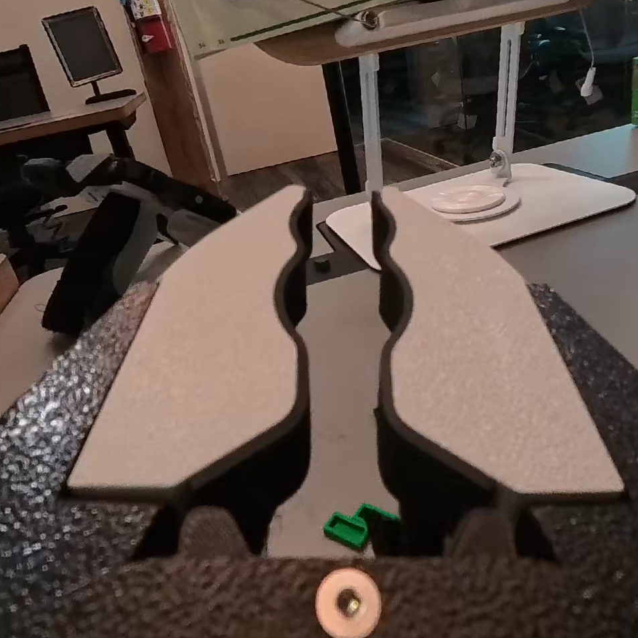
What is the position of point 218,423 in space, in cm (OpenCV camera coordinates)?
(-1.3, 1.3, 7.4)

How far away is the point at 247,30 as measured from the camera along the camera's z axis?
30.3 cm

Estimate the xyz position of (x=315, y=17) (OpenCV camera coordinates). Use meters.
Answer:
(-0.002, -0.187, 0.305)

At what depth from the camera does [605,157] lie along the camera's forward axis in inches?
19.92

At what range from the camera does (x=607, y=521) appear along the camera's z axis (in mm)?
64

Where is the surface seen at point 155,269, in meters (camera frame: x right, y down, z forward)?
(-0.140, -0.048, 0.472)

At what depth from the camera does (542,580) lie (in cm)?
5.5

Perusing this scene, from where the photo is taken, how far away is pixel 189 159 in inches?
92.75

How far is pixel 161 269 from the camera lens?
1.540 feet

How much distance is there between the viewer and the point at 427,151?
3.330 metres

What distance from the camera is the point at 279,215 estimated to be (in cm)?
11.2

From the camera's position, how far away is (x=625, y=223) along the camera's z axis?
1.217ft
